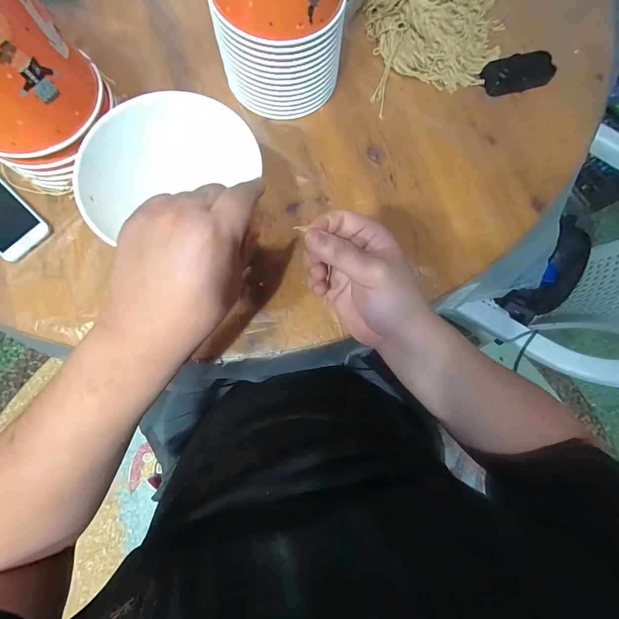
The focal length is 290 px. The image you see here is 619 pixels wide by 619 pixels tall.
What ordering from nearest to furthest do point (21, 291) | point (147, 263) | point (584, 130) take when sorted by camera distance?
point (147, 263), point (21, 291), point (584, 130)

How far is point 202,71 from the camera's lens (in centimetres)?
43.7

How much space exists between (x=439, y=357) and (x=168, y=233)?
0.246 meters

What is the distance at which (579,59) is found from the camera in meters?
0.449

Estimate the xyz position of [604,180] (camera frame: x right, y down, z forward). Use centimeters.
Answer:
(115.3, -50.2, 114.6)

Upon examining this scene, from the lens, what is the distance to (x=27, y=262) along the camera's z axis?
0.365 metres

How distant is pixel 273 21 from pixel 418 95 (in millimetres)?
244

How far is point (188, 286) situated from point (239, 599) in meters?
0.195

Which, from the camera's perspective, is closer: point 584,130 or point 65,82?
point 65,82

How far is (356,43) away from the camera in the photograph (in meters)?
0.455

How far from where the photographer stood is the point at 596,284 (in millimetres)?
680

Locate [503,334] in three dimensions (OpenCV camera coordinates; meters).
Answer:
(0.365, 0.048, 0.553)

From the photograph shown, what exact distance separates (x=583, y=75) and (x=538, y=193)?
0.708ft

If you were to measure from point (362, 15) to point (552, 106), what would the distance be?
0.322m

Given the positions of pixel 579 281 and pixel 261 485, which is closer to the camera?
pixel 261 485

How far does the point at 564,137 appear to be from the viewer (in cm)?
42.6

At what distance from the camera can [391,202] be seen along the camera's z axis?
41.5 cm

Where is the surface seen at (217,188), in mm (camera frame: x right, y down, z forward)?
(-68, -89, 217)

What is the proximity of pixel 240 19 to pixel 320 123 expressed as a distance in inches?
5.94

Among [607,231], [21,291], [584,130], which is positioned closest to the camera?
[21,291]

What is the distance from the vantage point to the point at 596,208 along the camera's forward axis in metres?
1.205

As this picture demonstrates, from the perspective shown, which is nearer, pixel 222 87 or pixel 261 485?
pixel 261 485

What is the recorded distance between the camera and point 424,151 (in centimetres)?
42.8
